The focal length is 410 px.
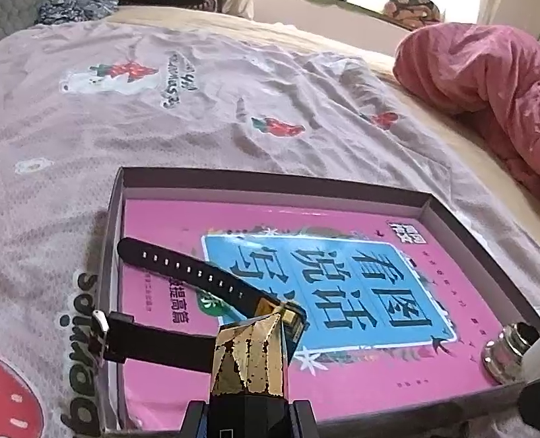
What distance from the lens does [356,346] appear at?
9.29 inches

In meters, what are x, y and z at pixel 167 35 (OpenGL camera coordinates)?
(-0.219, 0.421, -0.832)

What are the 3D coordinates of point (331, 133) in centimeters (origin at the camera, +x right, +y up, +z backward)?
(8.5, 12.1, -55.6)

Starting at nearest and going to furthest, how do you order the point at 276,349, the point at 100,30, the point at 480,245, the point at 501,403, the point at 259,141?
the point at 276,349 < the point at 501,403 < the point at 480,245 < the point at 259,141 < the point at 100,30

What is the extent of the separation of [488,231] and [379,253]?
22.5 centimetres

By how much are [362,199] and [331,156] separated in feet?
0.425

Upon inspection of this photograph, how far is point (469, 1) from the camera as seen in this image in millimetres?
2605

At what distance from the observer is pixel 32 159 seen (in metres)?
0.338

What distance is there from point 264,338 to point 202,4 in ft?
6.520

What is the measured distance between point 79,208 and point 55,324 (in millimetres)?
117

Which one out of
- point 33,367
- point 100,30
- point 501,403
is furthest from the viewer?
point 100,30

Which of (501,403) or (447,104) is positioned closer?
(501,403)

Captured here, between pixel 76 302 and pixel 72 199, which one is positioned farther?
pixel 72 199

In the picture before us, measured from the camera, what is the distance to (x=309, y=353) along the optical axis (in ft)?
0.733

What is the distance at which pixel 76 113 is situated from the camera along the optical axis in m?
0.442

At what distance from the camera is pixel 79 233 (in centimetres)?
27.0

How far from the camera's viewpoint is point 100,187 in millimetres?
325

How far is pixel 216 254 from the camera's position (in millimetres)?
283

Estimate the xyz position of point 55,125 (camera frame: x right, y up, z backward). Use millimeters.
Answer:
(-235, 116, -405)

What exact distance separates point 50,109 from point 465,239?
0.480 metres

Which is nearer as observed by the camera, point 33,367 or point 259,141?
point 33,367

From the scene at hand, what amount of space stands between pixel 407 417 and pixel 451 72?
93.6 cm

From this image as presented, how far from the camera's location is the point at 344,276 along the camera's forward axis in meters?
0.293
